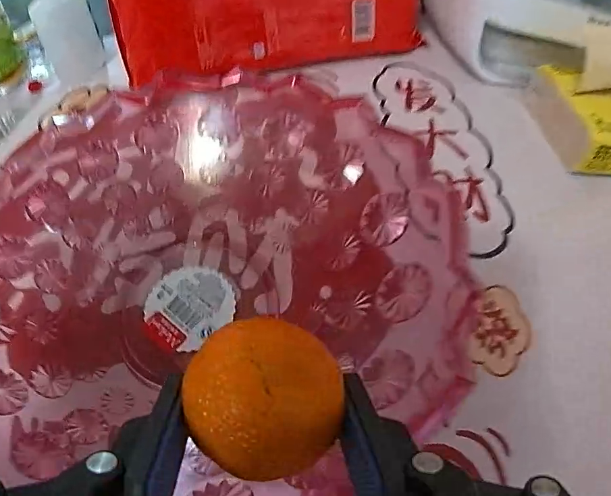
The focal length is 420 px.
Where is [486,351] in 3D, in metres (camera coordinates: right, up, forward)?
(0.103, -0.056, 0.211)

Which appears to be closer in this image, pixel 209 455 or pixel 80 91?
pixel 209 455

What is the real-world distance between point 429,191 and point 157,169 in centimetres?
16.9

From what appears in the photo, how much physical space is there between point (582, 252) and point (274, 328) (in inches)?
9.96

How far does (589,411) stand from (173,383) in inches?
9.02

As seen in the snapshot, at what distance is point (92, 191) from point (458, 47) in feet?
1.151

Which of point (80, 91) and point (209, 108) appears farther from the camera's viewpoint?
point (80, 91)

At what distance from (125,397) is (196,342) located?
0.048 metres

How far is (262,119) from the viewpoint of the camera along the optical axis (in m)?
0.244

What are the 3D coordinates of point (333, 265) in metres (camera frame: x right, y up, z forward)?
(0.015, -0.009, 0.224)

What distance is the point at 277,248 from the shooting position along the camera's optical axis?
24.5 centimetres

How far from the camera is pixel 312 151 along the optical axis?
0.784 feet

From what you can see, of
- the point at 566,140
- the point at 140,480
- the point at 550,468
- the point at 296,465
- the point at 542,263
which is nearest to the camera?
the point at 140,480

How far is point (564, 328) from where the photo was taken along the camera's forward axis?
21.7cm

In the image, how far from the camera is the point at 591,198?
0.909 ft

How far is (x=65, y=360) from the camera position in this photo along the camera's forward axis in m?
0.190

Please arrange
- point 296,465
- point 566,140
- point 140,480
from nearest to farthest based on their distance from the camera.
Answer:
point 140,480, point 296,465, point 566,140

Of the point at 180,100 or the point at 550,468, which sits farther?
the point at 180,100

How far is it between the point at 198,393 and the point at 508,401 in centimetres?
17.7

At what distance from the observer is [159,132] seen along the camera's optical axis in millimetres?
248

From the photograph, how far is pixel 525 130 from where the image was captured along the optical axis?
31.8cm

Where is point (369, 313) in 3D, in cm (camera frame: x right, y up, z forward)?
(3.1, -3.1, 19.3)

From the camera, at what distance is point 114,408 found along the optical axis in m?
0.179
